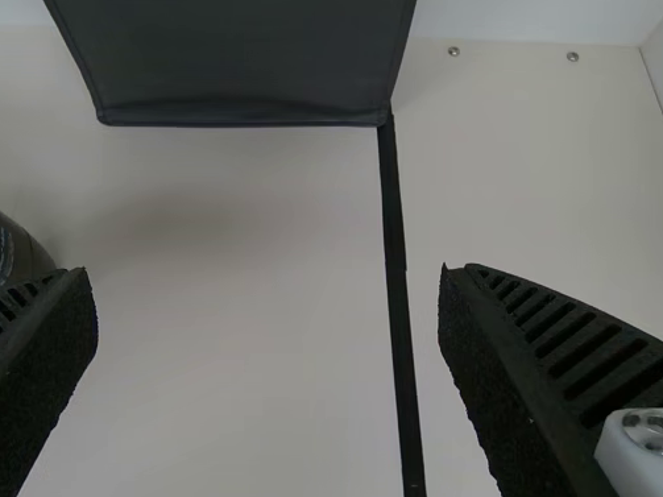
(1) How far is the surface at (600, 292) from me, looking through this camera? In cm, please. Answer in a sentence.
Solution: The camera is separated from the surface at (600, 292) by 48.4 cm.
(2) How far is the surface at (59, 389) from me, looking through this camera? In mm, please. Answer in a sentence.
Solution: The surface at (59, 389) sits 95 mm from the camera.
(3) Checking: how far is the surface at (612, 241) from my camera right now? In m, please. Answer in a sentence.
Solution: The surface at (612, 241) lies at roughly 0.508 m from the camera.
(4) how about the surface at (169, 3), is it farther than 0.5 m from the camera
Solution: no
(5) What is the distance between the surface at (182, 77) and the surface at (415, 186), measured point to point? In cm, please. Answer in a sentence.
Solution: A string stretched from the surface at (182, 77) to the surface at (415, 186) would measure 24.3 cm.
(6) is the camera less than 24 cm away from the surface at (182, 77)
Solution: no
